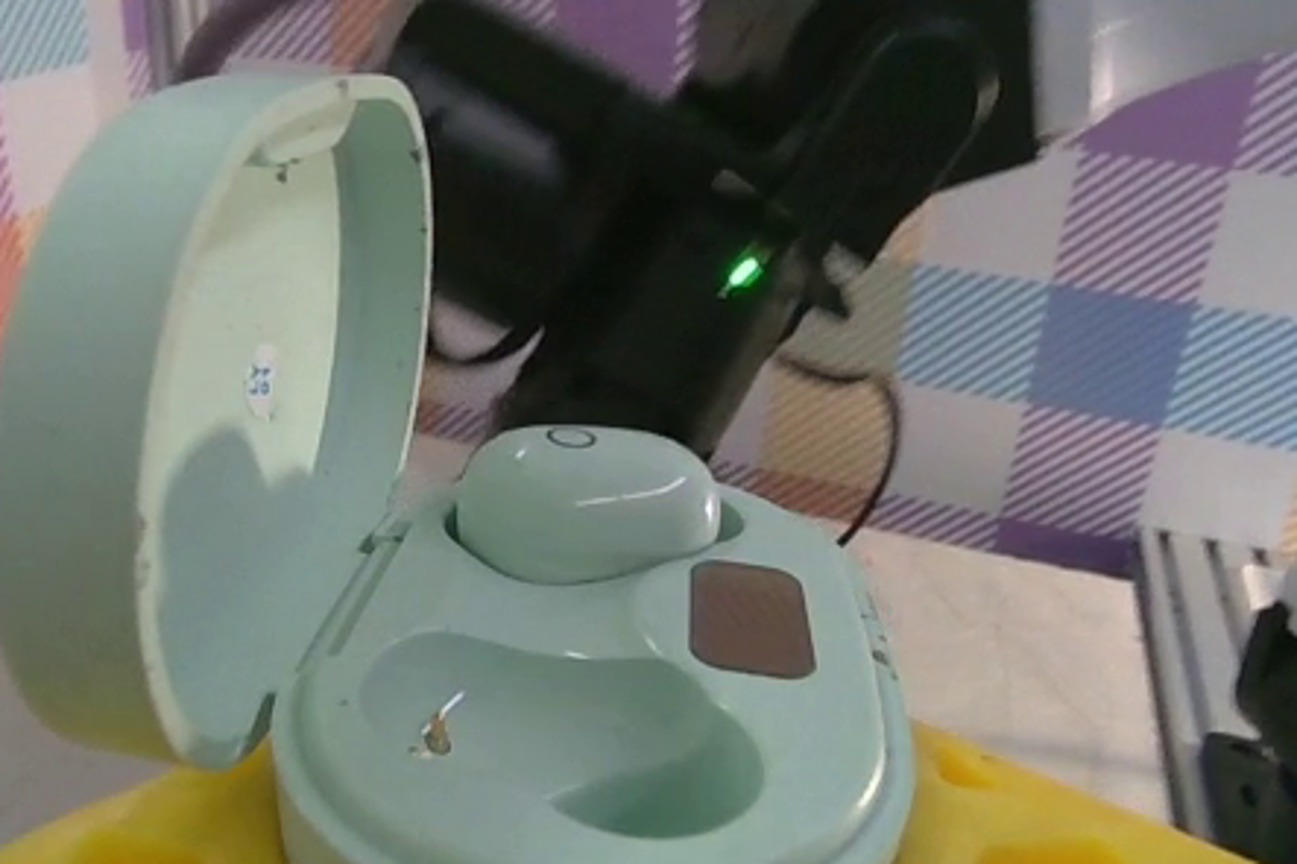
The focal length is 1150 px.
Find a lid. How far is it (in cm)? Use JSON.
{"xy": [121, 511], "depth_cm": 5.8}
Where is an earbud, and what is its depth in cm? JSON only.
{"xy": [563, 505], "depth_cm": 8.5}
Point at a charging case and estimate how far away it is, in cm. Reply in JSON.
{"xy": [525, 827], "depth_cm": 5.9}
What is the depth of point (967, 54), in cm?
24.3
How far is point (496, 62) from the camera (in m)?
0.249
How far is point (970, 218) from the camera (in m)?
0.748
